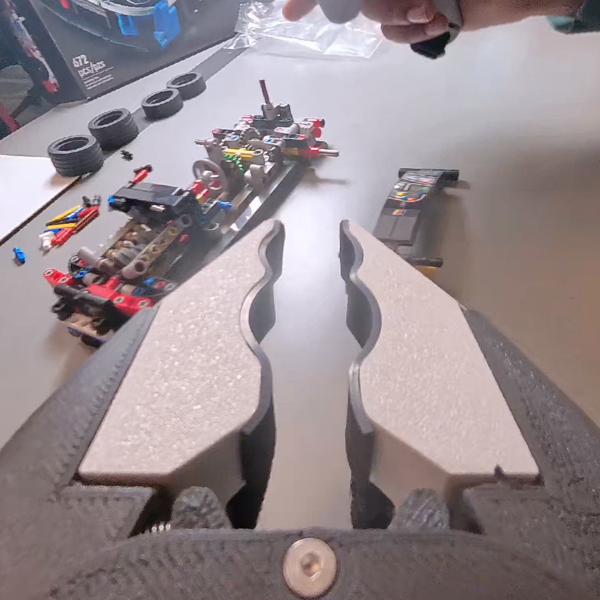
Operator: Tell me whether the spot at (199,181) is closer to the camera than the spot at (555,297). Yes or no?
Robot: No.
Operator: Range to the spot at (373,243), in meters?
Robot: 0.118 m.
Operator: Quick one: depth of the spot at (17,366), in meters?
Robot: 0.261 m.
Operator: The spot at (90,322) closer than the spot at (194,466)? Yes or no?
Robot: No.
Operator: The spot at (198,425) — depth, in meters?
Robot: 0.073 m.
Operator: how far the spot at (199,181) from the spot at (90,322)
Report lengths in meters.
Robot: 0.098 m.
Operator: How much distance lies between the spot at (17,366) and the spot at (555,297), point to point, in meters?
Robot: 0.293 m.
